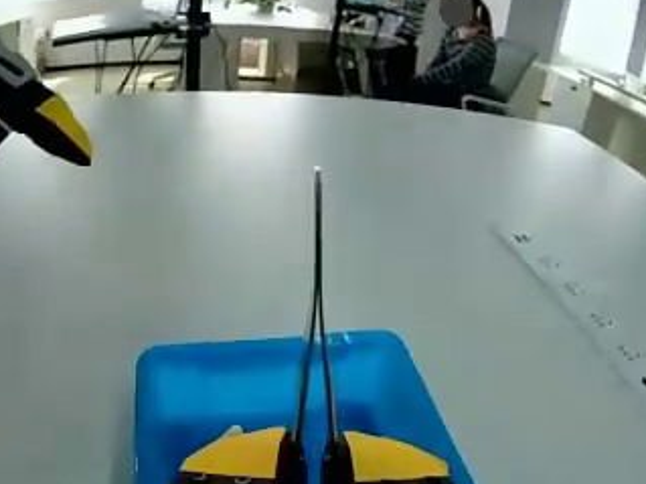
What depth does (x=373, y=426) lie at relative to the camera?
206mm

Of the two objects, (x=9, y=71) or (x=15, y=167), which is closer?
(x=9, y=71)

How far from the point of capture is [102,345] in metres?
0.228

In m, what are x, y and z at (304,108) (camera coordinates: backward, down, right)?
(-0.680, -0.220, -0.030)

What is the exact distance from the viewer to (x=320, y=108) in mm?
693

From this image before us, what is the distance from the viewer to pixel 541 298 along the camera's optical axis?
1.079 ft

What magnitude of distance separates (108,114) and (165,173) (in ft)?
0.788

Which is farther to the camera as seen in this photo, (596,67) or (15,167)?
(596,67)

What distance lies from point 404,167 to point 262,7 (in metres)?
2.825

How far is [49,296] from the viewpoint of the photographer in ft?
0.824

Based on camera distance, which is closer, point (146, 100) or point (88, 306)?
point (88, 306)

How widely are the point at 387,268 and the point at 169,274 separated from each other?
168 millimetres

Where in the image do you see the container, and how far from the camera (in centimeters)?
(197, 389), 18.2 centimeters

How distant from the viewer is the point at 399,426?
0.185m

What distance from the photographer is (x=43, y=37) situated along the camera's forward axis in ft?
10.918

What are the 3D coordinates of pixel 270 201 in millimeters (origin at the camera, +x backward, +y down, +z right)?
(-402, -38, -50)

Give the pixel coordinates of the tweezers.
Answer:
[318, 282]

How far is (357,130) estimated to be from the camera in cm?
61.7

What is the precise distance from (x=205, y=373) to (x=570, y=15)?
5312mm
